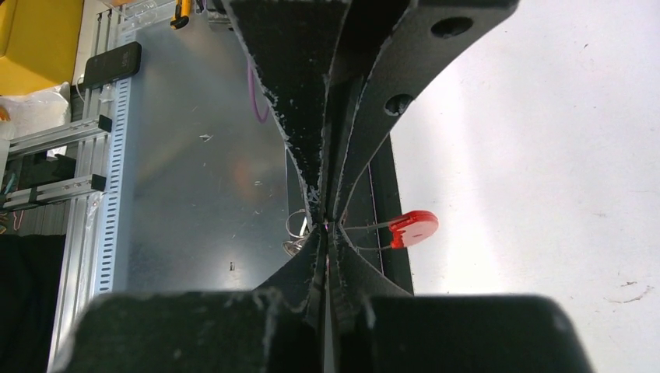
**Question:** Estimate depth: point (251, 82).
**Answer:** 58.8 cm.

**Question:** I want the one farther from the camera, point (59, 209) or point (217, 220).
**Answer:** Point (59, 209).

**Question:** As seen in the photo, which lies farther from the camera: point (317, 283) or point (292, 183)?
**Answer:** Point (292, 183).

